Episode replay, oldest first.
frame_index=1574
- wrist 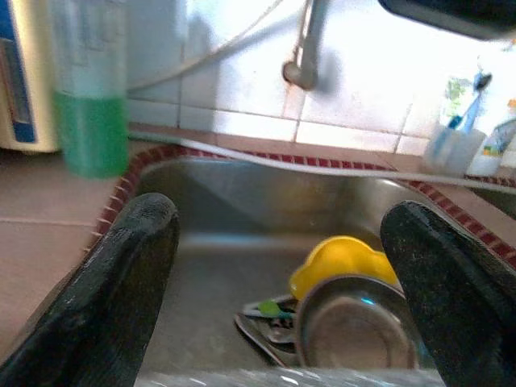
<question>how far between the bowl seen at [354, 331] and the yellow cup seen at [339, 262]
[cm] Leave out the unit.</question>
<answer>9</answer>
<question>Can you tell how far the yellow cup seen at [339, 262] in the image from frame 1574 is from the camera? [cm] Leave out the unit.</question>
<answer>43</answer>
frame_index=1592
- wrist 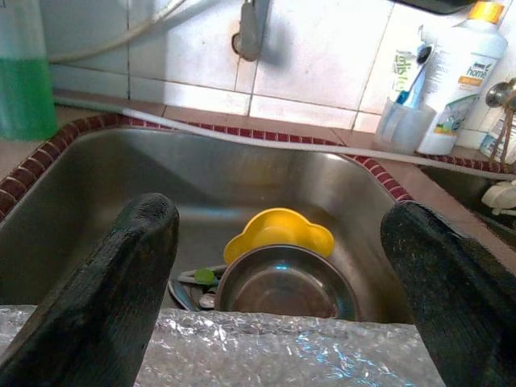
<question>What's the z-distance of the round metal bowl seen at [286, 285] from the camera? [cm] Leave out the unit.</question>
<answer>40</answer>
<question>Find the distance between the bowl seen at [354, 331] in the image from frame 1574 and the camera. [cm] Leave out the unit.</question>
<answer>38</answer>
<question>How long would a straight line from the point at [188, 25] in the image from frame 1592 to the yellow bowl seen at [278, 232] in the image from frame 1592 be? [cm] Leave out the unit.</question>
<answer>32</answer>
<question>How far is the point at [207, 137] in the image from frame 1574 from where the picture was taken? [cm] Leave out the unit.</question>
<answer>49</answer>
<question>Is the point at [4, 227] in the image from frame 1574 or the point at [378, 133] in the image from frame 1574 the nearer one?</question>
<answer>point at [4, 227] in the image from frame 1574</answer>
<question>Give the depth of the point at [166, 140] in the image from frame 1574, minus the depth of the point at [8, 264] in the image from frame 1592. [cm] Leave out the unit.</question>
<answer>18</answer>
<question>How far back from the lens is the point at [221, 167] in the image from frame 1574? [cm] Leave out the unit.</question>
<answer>44</answer>
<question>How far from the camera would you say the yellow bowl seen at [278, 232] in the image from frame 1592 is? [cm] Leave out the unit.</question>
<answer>45</answer>
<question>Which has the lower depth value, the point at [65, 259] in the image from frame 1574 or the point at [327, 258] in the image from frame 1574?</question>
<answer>point at [65, 259] in the image from frame 1574</answer>
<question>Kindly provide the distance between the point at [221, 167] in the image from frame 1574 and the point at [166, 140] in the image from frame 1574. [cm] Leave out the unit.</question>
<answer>8</answer>
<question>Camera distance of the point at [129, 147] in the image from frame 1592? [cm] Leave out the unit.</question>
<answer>44</answer>
